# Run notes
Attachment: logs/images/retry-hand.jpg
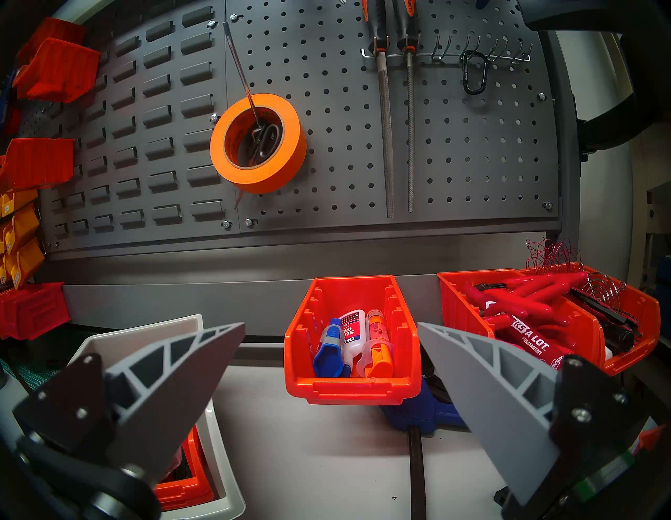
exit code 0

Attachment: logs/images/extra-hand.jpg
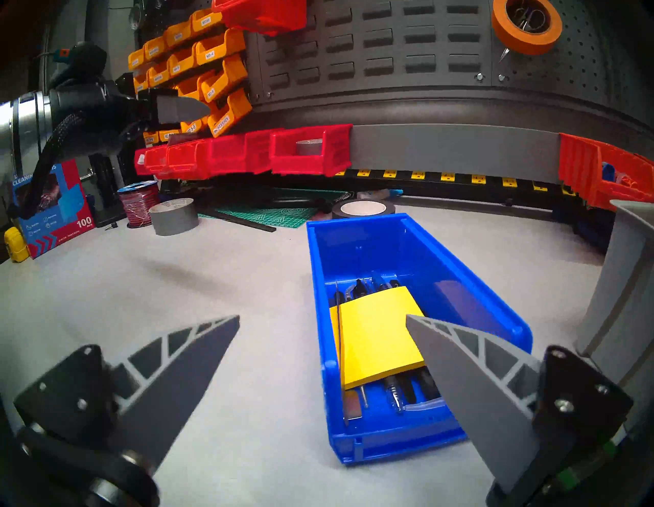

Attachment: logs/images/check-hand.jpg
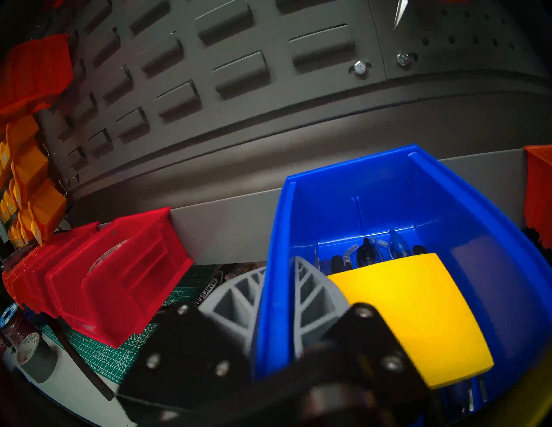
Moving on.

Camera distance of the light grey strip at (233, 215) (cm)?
About 21.4cm
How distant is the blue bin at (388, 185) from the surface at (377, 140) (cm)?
About 11.1cm
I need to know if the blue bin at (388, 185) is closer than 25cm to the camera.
Yep
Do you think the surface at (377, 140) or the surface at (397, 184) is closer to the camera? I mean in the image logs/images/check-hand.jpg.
The surface at (397, 184)
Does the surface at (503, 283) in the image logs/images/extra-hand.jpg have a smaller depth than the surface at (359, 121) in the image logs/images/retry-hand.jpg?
Yep
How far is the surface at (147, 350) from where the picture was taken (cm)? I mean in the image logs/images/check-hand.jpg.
About 5.8cm
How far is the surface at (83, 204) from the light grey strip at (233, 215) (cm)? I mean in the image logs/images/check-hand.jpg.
About 33.9cm
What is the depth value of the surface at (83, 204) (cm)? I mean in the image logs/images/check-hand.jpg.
About 34.4cm
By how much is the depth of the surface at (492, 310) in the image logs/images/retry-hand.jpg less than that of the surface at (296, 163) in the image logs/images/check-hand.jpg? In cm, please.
8.8cm
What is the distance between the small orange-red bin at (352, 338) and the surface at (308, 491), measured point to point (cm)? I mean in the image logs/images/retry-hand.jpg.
About 15.3cm
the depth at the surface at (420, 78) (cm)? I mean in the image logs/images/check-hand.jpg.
About 14.9cm
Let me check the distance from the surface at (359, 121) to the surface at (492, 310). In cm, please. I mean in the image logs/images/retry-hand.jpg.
About 27.0cm
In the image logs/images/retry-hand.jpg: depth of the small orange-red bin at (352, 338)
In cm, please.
About 26.8cm
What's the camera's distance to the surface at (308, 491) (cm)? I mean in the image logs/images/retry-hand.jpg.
About 20.6cm
